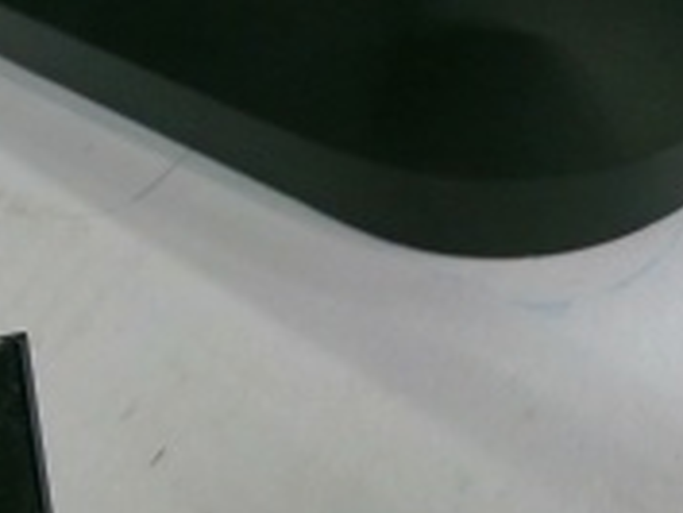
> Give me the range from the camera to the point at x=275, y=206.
About 23.1 centimetres from the camera.
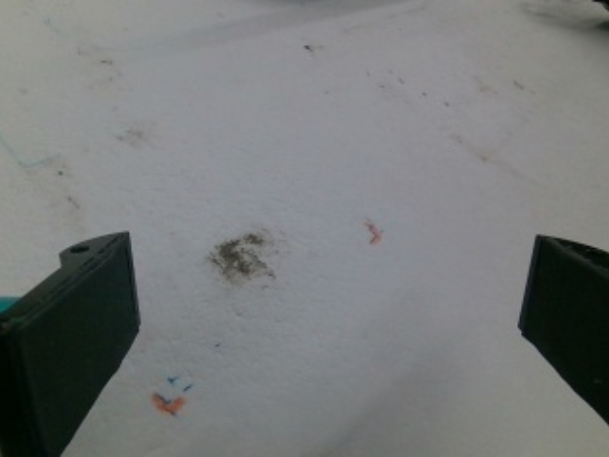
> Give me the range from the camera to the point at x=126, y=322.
About 8.8 centimetres from the camera.
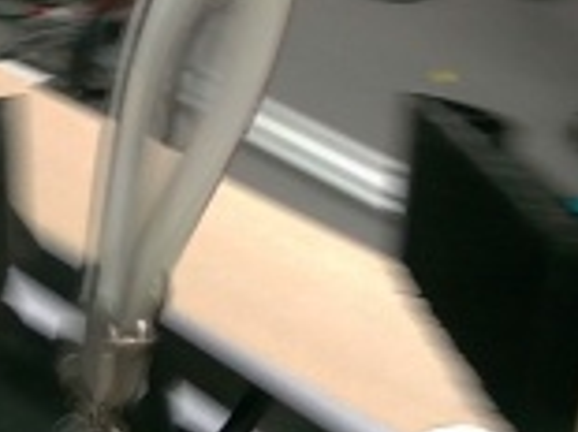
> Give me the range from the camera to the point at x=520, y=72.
About 132.8 centimetres from the camera.
